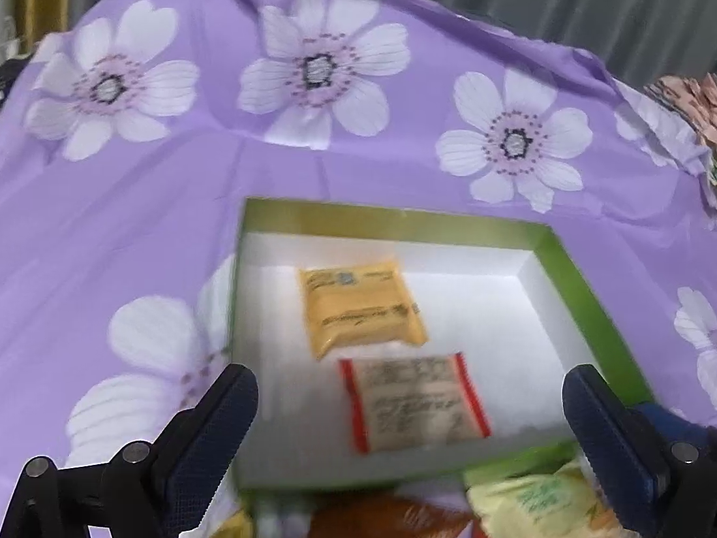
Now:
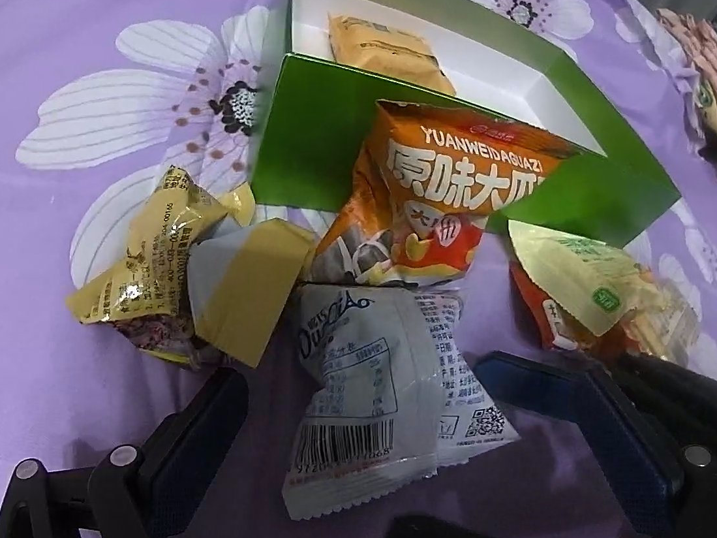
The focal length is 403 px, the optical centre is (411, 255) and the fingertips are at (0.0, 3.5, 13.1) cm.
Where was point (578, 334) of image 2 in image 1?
out of view
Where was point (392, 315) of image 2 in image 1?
out of view
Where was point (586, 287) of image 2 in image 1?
out of view
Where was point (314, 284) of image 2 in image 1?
out of view
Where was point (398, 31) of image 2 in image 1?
[366, 274]
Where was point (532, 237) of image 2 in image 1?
[492, 493]
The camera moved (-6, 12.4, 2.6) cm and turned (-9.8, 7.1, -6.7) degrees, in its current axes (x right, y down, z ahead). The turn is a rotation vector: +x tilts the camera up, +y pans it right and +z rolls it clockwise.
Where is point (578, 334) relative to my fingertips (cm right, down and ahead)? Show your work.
Same point in image 1: out of view, so can't triangulate
Depth ≈ 17.7 cm
Right of the camera ≈ 7.9 cm
Down from the camera ≈ 3.8 cm
Offset = (right, down, depth) - fingertips = (7.9, 3.8, 17.7) - (0.0, 3.5, 13.1) = (7.9, 0.3, 4.6) cm
Between the fingers? no
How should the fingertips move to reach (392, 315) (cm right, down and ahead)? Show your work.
Same point in image 1: out of view, so can't triangulate
Depth ≈ 11.3 cm
Right of the camera = (x - centre x) × depth / focal length = (392 - 411) × 11.3 / 403 = -0.5 cm
Down from the camera = (y - centre y) × depth / focal length = (315 - 255) × 11.3 / 403 = 1.7 cm
Offset = (right, down, depth) - fingertips = (-0.5, 1.7, 11.3) - (0.0, 3.5, 13.1) = (-0.5, -1.8, -1.8) cm
Between the fingers? no
